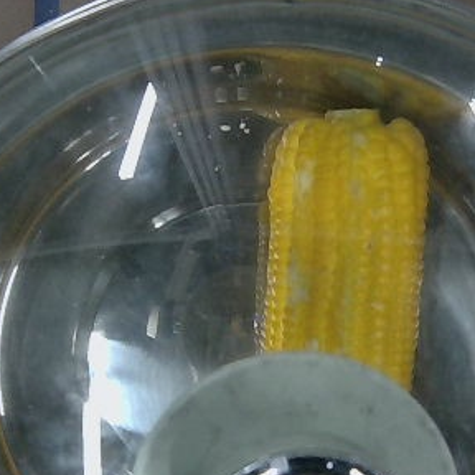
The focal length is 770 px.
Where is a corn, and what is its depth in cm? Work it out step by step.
Pixel: (350, 175)
Edge pixels: (263, 239), (420, 251)
Size in the image = sqrt((420 - 263)**2 + (251 - 239)**2) = 157 px
Actual size ~ 5.0 cm
Distance from the camera = focal length * actual size / size in the image = 770 * 5.0 / 157 = 24.5 cm
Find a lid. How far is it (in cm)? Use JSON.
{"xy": [38, 276], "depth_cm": 26.2}
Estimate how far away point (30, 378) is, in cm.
26.8
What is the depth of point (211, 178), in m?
0.28
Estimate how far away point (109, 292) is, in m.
0.28
